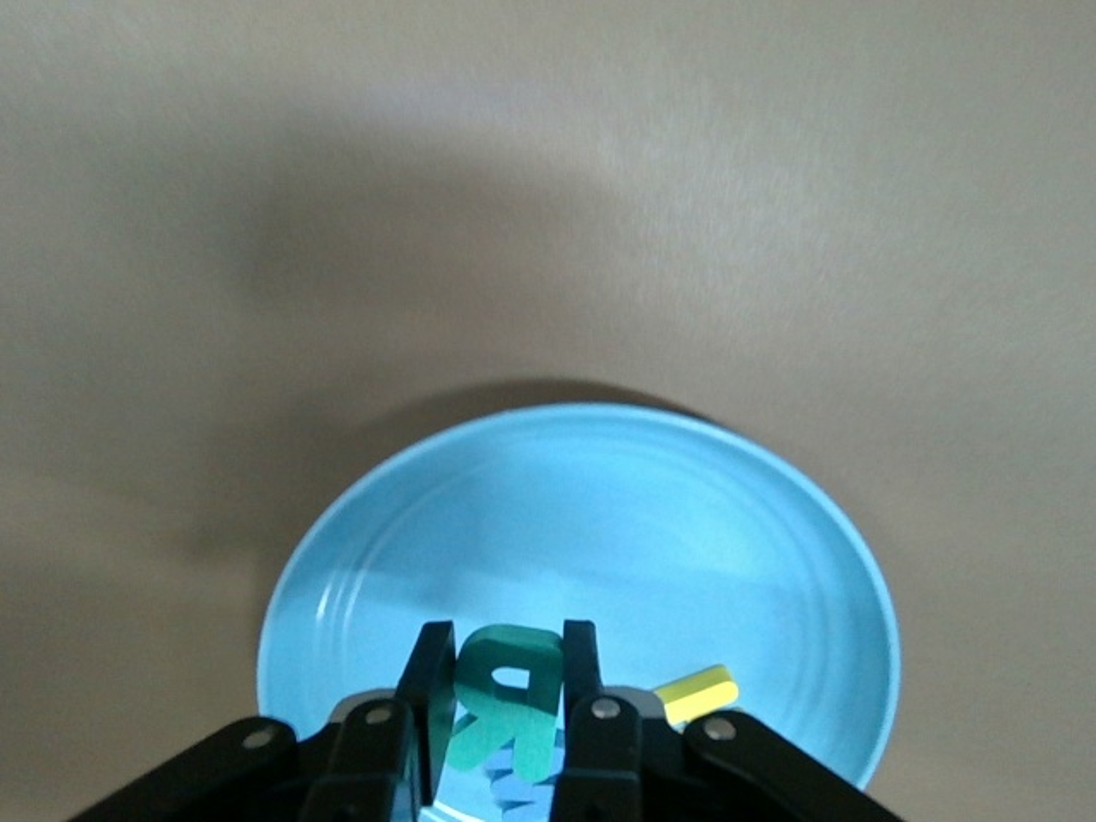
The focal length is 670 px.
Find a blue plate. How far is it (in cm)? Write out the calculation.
Position in the image: (648, 523)
Edge pixels: (294, 553), (893, 610)
Span in the image = √((893 - 294)² + (610 - 553)²) = 602 px
Physical span ≈ 17.2 cm
Distance = focal length × physical span / span in the image = 670 × 17.2 / 602 = 19.1 cm
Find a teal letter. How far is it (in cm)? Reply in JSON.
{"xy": [504, 711], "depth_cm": 14.3}
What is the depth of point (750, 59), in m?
0.173
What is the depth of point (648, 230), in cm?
18.6
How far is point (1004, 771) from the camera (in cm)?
24.1
